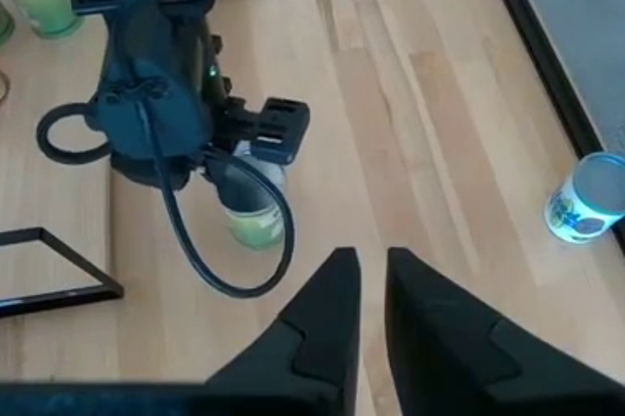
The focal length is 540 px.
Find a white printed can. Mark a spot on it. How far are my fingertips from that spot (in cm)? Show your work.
Where the fingertips would meet: at (362, 277), depth ~ 10.9 cm
White printed can: at (595, 198), depth ~ 49.9 cm
Ahead = object depth - fingertip depth = 49.9 - 10.9 = 39.0 cm
Right of the fingertips ~ 25.7 cm
Down from the fingertips ~ -0.7 cm
Distance = sqrt(ahead**2 + right**2 + down**2) = sqrt(39.0**2 + 25.7**2 + (-0.7)**2) = 46.7 cm
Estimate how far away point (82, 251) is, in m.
0.525
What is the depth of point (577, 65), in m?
1.693
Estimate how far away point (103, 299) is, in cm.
54.8
